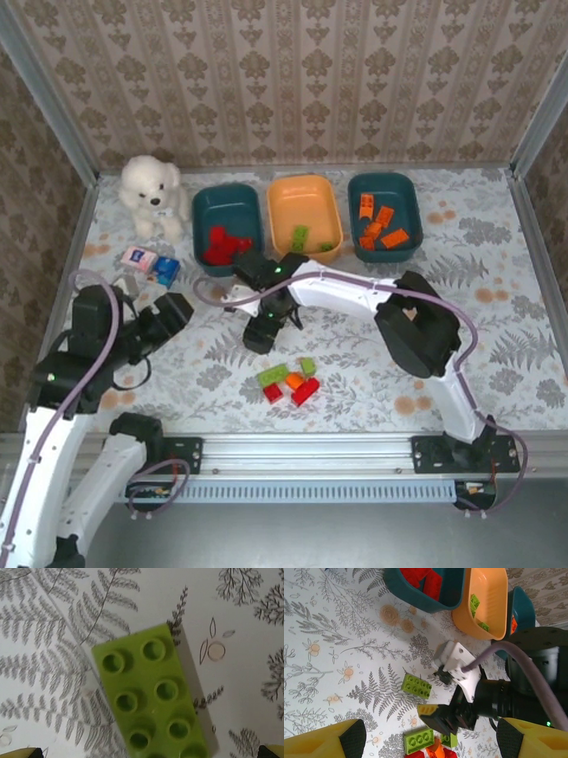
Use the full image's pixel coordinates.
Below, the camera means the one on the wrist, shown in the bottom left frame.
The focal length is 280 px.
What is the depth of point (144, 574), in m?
0.11
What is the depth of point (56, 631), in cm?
11.9
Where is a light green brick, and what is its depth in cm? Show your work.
Pixel: (153, 705)
Endpoints: (115, 721), (191, 696)
Apparent span = √((191 - 115)² + (721 - 696)²) = 80 px
Actual span ≈ 3.2 cm
Depth = focal length × actual span / apparent span = 280 × 3.2 / 80 = 11.2 cm
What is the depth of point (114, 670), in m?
0.11
